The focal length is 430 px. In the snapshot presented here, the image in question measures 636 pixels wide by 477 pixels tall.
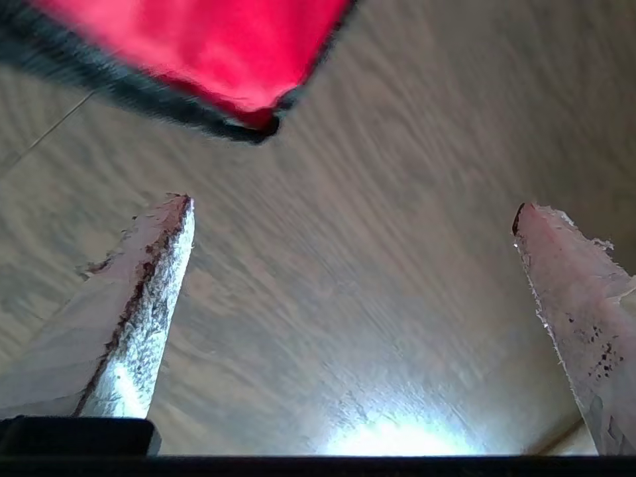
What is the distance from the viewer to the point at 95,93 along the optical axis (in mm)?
192

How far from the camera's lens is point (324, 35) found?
0.21 metres

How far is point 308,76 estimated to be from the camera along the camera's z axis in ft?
0.70

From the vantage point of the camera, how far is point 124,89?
194 mm

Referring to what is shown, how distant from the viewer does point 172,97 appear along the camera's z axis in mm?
200

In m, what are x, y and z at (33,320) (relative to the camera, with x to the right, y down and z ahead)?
(-0.152, 0.044, 0.227)

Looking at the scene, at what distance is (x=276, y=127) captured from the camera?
0.720 feet

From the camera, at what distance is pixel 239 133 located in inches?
8.48

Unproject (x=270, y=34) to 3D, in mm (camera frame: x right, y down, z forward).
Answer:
(-22, -95, 200)

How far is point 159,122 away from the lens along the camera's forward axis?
0.20m

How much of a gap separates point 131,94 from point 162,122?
18 mm

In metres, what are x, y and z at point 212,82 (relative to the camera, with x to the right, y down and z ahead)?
(-0.050, -0.074, 0.202)

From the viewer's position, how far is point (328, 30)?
0.673ft
